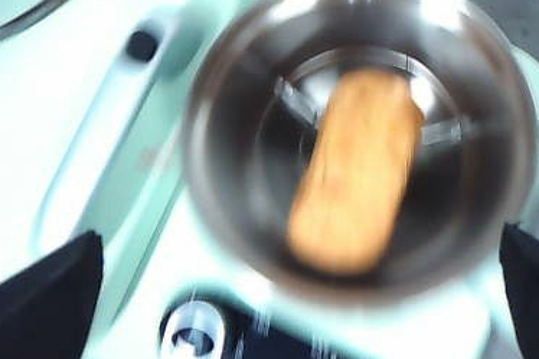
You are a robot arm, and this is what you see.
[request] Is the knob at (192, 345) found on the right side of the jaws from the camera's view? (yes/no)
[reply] no
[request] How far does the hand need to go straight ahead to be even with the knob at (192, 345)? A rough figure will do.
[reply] 16 cm
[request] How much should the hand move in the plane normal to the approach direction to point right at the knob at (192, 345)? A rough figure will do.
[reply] left: 6 cm; down: 17 cm
